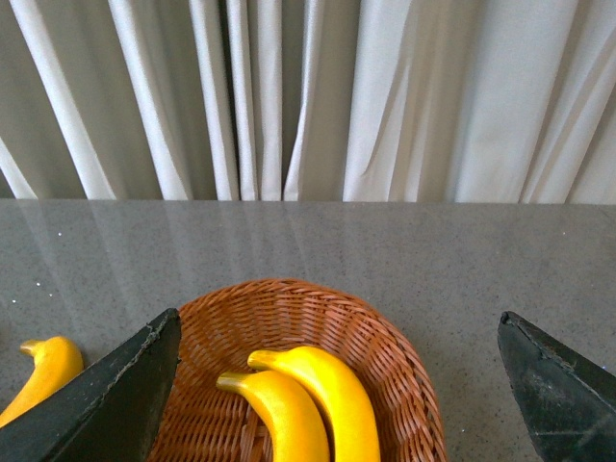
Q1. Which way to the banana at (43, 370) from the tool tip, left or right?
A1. Pretty sure it's left.

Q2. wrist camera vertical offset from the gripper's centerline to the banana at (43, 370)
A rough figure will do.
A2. A correction of 0.19 m down.

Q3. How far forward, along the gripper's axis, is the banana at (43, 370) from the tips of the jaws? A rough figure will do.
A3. Close to 0.15 m.

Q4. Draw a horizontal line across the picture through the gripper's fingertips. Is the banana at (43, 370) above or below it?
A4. The banana at (43, 370) appears below the gripper's fingertips in the picture.

